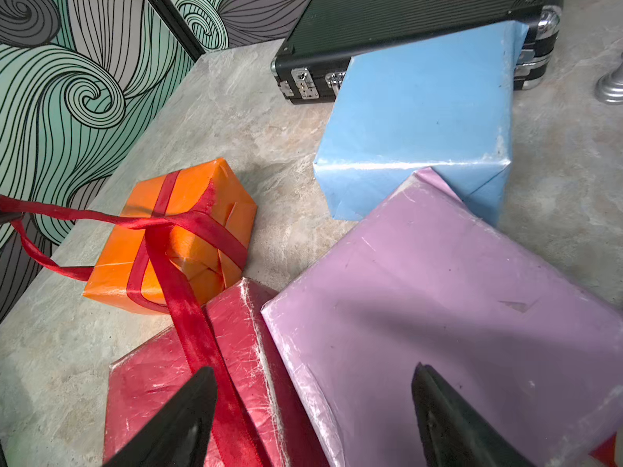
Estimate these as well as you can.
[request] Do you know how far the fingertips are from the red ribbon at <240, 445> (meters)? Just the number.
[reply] 0.081
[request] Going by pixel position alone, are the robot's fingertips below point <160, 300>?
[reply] yes
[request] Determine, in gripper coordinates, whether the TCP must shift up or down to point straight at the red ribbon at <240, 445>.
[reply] down
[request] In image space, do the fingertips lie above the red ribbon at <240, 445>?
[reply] yes
